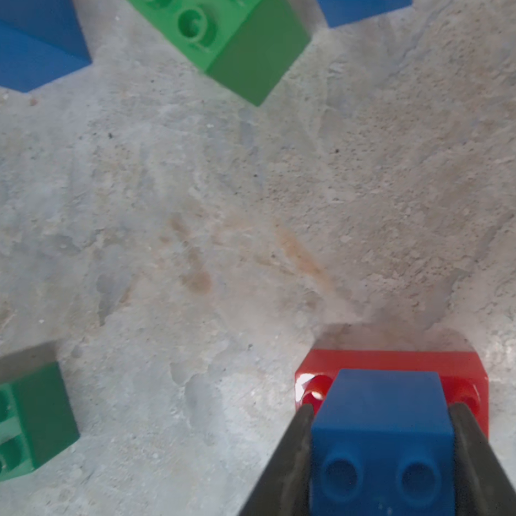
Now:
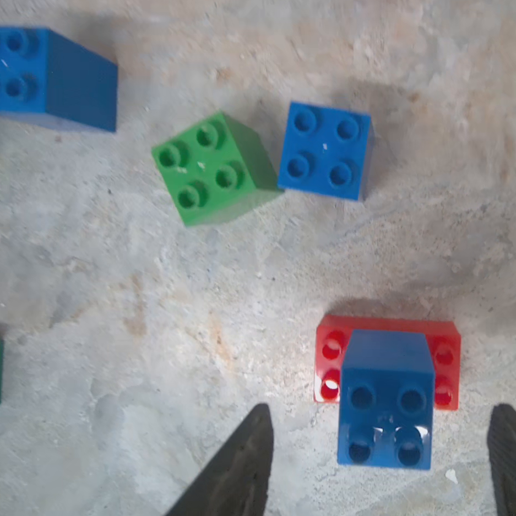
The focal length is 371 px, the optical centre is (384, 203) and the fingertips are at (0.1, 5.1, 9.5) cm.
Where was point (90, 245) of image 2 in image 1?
[111, 208]
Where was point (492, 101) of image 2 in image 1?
out of view
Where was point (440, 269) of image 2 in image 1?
out of view
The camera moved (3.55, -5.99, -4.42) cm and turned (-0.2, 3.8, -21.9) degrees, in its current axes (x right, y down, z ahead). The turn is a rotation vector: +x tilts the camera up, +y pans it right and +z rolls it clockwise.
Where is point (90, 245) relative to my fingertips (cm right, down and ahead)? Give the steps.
Same point in image 1: (111, 208)
Lens distortion: small
Without the rotation = (111, 208) rotated by (0.2, -3.8, 21.9) degrees = (91, 95)
Disparity in y = 95 - 245 = -150 px
Pixels from centre = 95 - 203 = -108 px
Depth = (focal length * move down - pixels from centre * move ahead) / disparity = (371 * (-5.99) - (-108) * (-4.42)) / (-150) = (-2222.29 - 477.36) / (-150) = -2699.65 / (-150) = 18.0 cm
Right of the camera = (x - centre x) * depth / focal length = (90 - 384) * 18.0 / 371 = -14.3 cm
Down from the camera = (y - centre y) * depth / focal length = (245 - 203) * 18.0 / 371 = 2.0 cm
From the fingertips = (right, down, depth) - fingertips = (-14.3, 2.0, 18.0) - (0.1, 5.1, 9.5) = (-14.4, -3.1, 8.5) cm
Between the fingers? no
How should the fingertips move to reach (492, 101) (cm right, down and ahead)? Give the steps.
Same point in image 1: out of view, so can't triangulate
Depth by eye ≈ 17.8 cm
Right of the camera ≈ 5.2 cm
Down from the camera ≈ -4.6 cm
From the fingertips = (right, down, depth) - fingertips = (5.2, -4.6, 17.8) - (0.1, 5.1, 9.5) = (5.1, -9.7, 8.3) cm
Between the fingers? no
